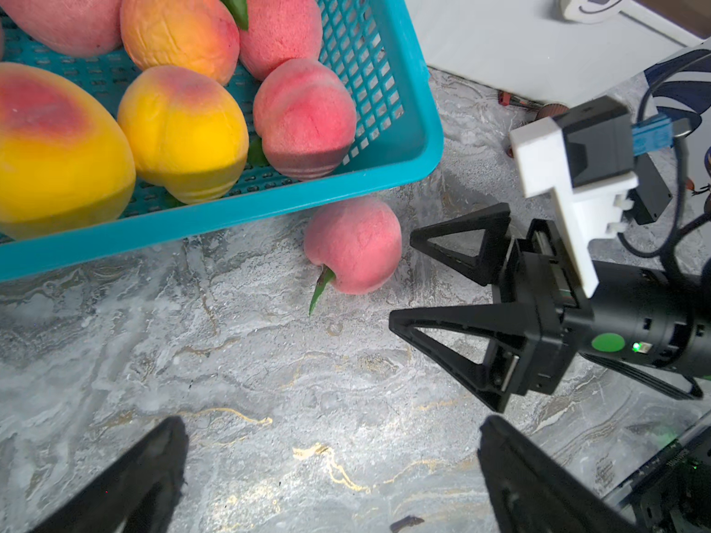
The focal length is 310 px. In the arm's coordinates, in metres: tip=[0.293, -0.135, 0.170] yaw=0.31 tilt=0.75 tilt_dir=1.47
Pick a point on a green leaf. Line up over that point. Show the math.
Green leaf: pixel (329, 276)
Spot straight below the gripper: (266, 370)
Error right in the picture ~ 0.042 m
Error up in the picture ~ 0.068 m
Picture right, in the arm's axes = (cos(yaw), sin(yaw)) = (cos(0.31), sin(0.31)) = (0.952, 0.305)
Picture up, in the arm's axes = (-sin(yaw), cos(yaw)) = (-0.305, 0.952)
Move = error right * picture right + error up * picture up = 0.042 * (0.952, 0.305) + 0.068 * (-0.305, 0.952) = (0.019, 0.078) m
New position = tip + move = (0.293, -0.135) + (0.019, 0.078) = (0.312, -0.057) m
Distance to move = sqrt(0.019**2 + 0.078**2) = 0.080 m
Lined up already (within 0.02 m)? 0.080 >= 0.02, so no
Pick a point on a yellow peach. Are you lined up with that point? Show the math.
Yellow peach: pixel (182, 119)
Spot straight below the gripper: (266, 370)
Error right in the picture ~ -0.064 m
Error up in the picture ~ 0.141 m
Picture right, in the arm's axes = (cos(yaw), sin(yaw)) = (cos(0.31), sin(0.31)) = (0.952, 0.305)
Picture up, in the arm's axes = (-sin(yaw), cos(yaw)) = (-0.305, 0.952)
Move = error right * picture right + error up * picture up = -0.064 * (0.952, 0.305) + 0.141 * (-0.305, 0.952) = (-0.104, 0.115) m
New position = tip + move = (0.293, -0.135) + (-0.104, 0.115) = (0.189, -0.020) m
Distance to move = sqrt((-0.104)**2 + 0.115**2) = 0.155 m
Lined up (within 0.02 m)? 0.155 >= 0.02, so no
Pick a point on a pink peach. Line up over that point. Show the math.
Pink peach: pixel (304, 106)
Spot straight below the gripper: (266, 370)
Error right in the picture ~ 0.008 m
Error up in the picture ~ 0.167 m
Picture right, in the arm's axes = (cos(yaw), sin(yaw)) = (cos(0.31), sin(0.31)) = (0.952, 0.305)
Picture up, in the arm's axes = (-sin(yaw), cos(yaw)) = (-0.305, 0.952)
Move = error right * picture right + error up * picture up = 0.008 * (0.952, 0.305) + 0.167 * (-0.305, 0.952) = (-0.043, 0.161) m
New position = tip + move = (0.293, -0.135) + (-0.043, 0.161) = (0.250, 0.026) m
Distance to move = sqrt((-0.043)**2 + 0.161**2) = 0.167 m
Lined up already (within 0.02 m)? 0.167 >= 0.02, so no
